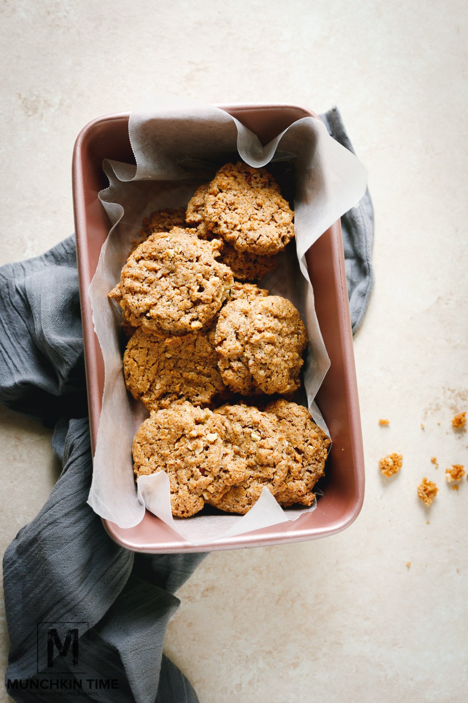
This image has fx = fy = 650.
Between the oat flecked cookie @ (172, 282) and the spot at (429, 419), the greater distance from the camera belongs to the spot at (429, 419).
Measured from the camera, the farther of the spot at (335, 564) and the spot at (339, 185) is the spot at (335, 564).
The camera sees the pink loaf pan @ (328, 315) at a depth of 37.3 cm.
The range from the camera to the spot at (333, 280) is 36.3 cm.
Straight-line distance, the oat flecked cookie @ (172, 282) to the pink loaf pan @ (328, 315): 9.0 cm.
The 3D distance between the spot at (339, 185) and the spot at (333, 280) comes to 5.4 cm.
